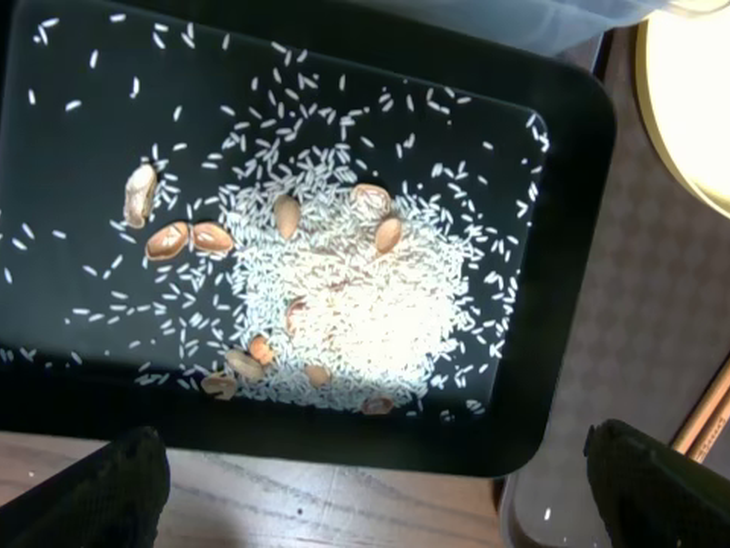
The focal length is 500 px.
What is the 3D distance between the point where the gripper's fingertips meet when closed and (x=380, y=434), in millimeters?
156

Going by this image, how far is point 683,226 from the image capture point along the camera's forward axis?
26.7cm

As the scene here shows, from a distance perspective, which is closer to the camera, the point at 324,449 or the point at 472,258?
the point at 324,449

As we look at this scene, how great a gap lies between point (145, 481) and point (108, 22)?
0.658 feet

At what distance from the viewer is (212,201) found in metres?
0.227

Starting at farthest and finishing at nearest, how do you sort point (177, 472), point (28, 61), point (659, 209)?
point (659, 209), point (177, 472), point (28, 61)

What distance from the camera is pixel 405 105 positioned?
0.771 feet

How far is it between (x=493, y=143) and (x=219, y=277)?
14.8 centimetres

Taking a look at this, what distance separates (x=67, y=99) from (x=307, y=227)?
0.116 meters

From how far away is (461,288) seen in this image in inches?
9.91

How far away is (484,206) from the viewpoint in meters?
0.248

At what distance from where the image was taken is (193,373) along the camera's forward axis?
0.777 ft

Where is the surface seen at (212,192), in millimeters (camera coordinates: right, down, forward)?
(-70, -37, 227)

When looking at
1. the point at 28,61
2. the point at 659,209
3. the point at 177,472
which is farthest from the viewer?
the point at 659,209

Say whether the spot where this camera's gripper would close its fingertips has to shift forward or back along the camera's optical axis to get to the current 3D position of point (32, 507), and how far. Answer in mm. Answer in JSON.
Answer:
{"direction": "back", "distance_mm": 29}

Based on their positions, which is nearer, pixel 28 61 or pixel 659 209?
pixel 28 61

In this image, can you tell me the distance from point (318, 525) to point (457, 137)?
0.211 meters

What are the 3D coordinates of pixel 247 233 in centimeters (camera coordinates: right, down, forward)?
(-5.5, -1.9, 23.1)

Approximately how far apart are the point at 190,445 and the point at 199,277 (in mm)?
74

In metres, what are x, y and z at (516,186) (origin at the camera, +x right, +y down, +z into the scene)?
(0.077, -0.044, 0.250)

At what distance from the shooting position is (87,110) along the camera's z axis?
21.4cm

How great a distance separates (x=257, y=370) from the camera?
240mm

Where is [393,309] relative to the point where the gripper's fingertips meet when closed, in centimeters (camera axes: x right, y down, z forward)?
(1.3, -1.6, 15.2)

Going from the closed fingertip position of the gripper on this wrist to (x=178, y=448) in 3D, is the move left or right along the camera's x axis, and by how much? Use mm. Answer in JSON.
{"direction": "left", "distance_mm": 75}

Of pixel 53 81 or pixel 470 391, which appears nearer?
pixel 53 81

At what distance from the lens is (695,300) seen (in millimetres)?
274

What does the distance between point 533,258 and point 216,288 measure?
0.158 meters
